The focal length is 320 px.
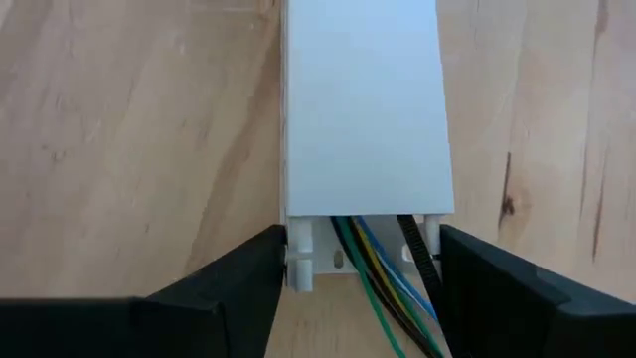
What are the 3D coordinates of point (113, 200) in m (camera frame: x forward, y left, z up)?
(0.126, 0.082, -0.007)

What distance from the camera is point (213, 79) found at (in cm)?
14.1

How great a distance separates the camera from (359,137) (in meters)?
0.092

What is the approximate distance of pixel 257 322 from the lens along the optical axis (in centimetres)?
7.8

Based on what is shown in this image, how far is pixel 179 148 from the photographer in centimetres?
13.4

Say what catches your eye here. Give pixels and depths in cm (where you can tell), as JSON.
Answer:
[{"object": "cables", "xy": [373, 268]}, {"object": "ziptie", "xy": [417, 253], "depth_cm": 9.3}]

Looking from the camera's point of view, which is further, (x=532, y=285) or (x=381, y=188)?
(x=381, y=188)

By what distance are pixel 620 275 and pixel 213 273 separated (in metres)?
0.195

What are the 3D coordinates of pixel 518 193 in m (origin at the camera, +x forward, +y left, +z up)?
(0.156, -0.097, -0.005)

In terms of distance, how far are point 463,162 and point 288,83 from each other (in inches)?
3.94

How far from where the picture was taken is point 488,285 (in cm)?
7.0

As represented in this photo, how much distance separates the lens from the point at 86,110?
0.130 m

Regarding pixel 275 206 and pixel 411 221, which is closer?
pixel 411 221

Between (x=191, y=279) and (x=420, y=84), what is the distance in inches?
3.27

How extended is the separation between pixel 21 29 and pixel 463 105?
198mm

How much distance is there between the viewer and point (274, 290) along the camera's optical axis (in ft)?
0.299

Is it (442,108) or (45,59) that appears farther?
(45,59)

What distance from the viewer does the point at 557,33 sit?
17.7 cm
